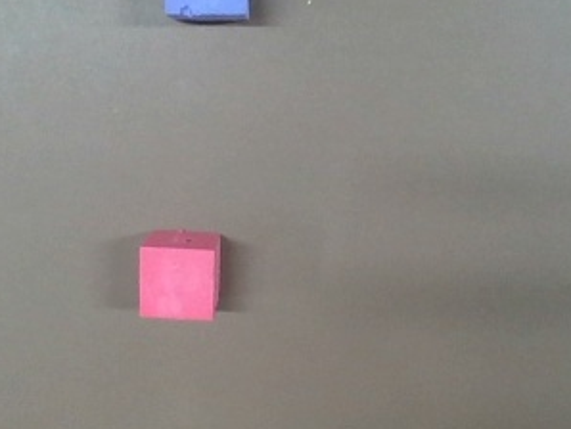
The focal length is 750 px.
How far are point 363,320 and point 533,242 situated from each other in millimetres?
162

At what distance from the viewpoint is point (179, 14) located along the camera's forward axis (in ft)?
1.81

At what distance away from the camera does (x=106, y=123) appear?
2.046 ft

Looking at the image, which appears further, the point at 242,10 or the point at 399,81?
the point at 399,81

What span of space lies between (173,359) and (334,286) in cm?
15.9

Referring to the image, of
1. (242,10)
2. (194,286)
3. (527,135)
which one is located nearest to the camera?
(242,10)

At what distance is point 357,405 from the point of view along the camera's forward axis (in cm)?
67.4

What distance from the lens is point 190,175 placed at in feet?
2.08

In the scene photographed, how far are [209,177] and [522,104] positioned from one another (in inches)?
10.56

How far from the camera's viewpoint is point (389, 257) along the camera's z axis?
25.55 inches

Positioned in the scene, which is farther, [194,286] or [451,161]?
[451,161]

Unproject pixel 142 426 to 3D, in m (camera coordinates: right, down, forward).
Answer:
(-0.132, 0.195, 0.675)

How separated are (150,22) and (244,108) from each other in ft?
0.34

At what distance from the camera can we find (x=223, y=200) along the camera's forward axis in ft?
2.09

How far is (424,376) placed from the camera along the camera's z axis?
2.197 feet

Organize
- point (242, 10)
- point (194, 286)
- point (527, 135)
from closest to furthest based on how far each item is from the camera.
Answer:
point (242, 10) → point (194, 286) → point (527, 135)

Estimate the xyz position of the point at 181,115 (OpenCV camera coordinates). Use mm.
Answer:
(-88, -83, 623)

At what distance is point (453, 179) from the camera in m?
0.64

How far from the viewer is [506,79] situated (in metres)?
0.62

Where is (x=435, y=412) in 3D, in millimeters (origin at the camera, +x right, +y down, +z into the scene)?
(136, 181, 677)

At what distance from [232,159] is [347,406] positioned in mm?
247

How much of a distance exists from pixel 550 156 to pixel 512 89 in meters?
0.07
